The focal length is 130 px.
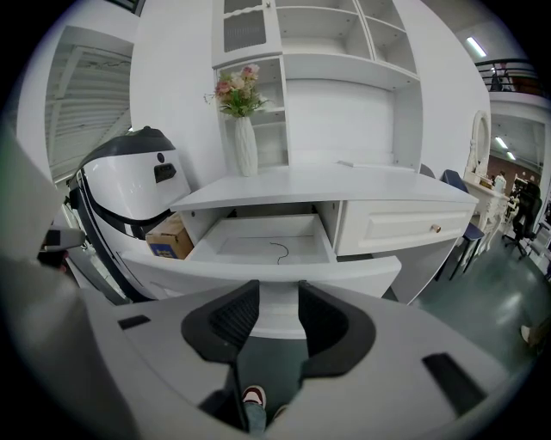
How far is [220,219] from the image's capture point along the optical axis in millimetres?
426

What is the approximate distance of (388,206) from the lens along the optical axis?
0.735 ft

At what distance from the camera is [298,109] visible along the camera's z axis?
0.602 meters

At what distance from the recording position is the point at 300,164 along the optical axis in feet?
2.142

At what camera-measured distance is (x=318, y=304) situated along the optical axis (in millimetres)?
76

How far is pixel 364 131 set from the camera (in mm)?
622

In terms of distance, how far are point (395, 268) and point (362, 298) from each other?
0.071 metres

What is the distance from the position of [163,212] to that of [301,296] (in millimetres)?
691

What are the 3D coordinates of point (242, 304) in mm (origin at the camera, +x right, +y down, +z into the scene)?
(-25, 59, 80)

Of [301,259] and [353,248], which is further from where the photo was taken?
[301,259]

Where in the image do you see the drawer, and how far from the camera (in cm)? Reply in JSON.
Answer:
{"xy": [259, 245], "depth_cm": 41.6}

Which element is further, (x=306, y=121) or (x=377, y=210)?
(x=306, y=121)

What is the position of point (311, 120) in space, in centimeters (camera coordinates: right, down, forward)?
(18.9, -57.0, 62.8)

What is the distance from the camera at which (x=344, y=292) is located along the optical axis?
0.080 m

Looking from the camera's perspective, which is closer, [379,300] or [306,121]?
[379,300]

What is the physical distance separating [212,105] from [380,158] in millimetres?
1103

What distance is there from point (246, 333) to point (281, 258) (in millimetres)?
284

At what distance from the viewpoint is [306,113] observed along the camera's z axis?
609 mm
